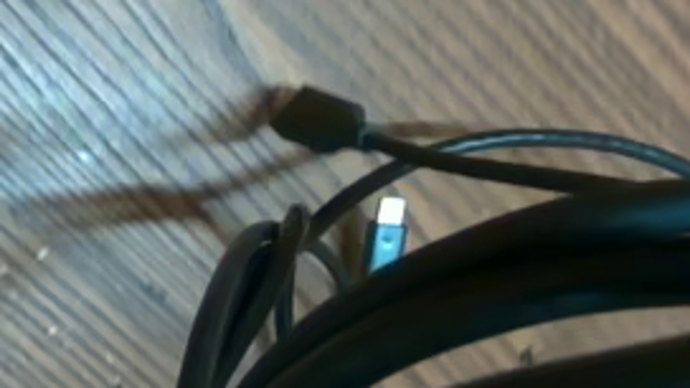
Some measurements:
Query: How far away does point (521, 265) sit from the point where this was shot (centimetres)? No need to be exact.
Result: 9
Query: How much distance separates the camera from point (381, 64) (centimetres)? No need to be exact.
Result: 24
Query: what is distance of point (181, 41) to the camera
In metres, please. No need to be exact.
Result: 0.21
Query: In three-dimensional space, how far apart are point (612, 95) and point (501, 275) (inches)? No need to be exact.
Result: 9
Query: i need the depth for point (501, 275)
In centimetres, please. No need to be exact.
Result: 9
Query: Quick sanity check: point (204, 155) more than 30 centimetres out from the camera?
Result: no
